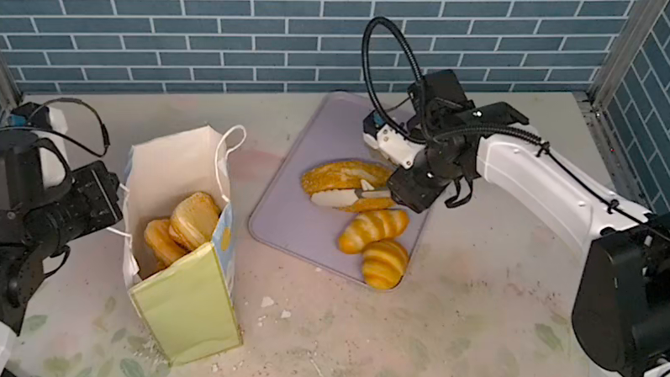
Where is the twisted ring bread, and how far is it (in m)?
(161, 246), 0.834 m
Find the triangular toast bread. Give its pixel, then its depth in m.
(192, 224), 0.823 m
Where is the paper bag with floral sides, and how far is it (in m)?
(177, 204), 0.850 m
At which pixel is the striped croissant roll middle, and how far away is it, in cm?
(361, 230), 100.3 cm
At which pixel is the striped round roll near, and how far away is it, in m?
(384, 262), 0.951 m
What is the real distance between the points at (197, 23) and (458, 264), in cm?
63.1
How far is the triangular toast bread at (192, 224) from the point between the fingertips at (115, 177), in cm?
13.3
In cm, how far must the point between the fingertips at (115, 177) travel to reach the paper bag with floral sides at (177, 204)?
13.0
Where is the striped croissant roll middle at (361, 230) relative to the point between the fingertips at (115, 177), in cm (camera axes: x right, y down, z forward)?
32.7, 9.6, 26.3
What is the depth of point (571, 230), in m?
0.573
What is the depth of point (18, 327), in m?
0.502
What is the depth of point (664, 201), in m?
1.086
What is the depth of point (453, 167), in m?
0.771
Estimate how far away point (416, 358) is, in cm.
90.5
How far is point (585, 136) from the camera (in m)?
1.200
